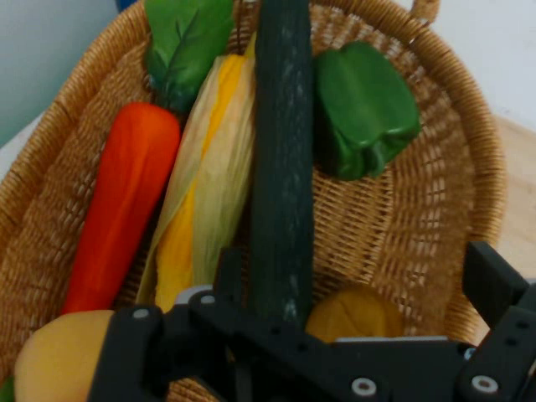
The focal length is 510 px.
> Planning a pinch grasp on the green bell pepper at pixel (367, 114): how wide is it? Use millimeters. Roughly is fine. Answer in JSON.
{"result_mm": 64}
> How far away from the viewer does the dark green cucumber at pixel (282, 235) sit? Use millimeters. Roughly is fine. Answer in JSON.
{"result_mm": 291}
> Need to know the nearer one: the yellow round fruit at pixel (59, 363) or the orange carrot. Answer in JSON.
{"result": "yellow round fruit"}
